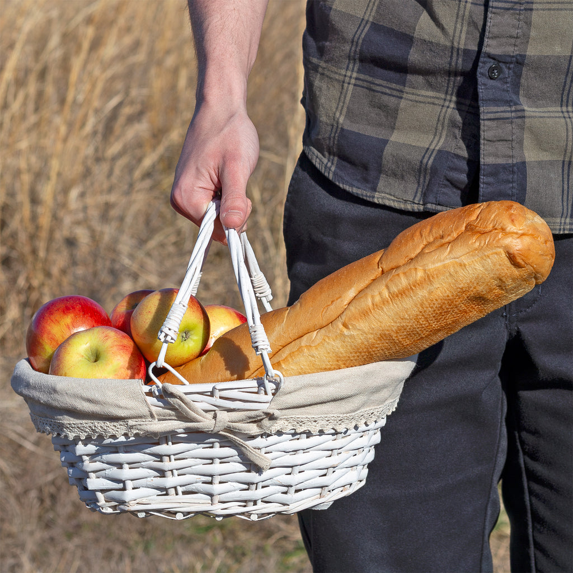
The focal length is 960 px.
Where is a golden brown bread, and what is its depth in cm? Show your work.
Pixel: (395, 295)
Edges: (163, 381), (549, 233)
Size in the image = √((549 − 163)² + (381 − 233)²) = 413 px
True size ≈ 33.3 cm
Depth = focal length × true size / size in the image = 960 × 33.3 / 413 = 77.4 cm
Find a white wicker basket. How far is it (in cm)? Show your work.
Pixel: (213, 450)
Edges: (38, 430), (379, 432)
Size in the image = √((379 − 38)² + (432 − 430)²) = 341 px
True size ≈ 27.1 cm
Depth = focal length × true size / size in the image = 960 × 27.1 / 341 = 76.3 cm
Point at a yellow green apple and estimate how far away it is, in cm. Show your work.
Pixel: (98, 356)
Edges: (53, 355), (142, 356)
Size in the image = √((142 − 53)² + (356 − 355)²) = 89 px
True size ≈ 7.7 cm
Depth = focal length × true size / size in the image = 960 × 7.7 / 89 = 83.1 cm
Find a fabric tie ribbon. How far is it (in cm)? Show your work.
Pixel: (222, 423)
Edges: (162, 391), (271, 460)
Size in the image = √((271 − 162)² + (460 − 391)²) = 129 px
True size ≈ 9.7 cm
Depth = focal length × true size / size in the image = 960 × 9.7 / 129 = 72.2 cm
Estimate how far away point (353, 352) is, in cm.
77.7
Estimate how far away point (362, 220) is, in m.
0.905
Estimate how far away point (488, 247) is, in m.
0.736
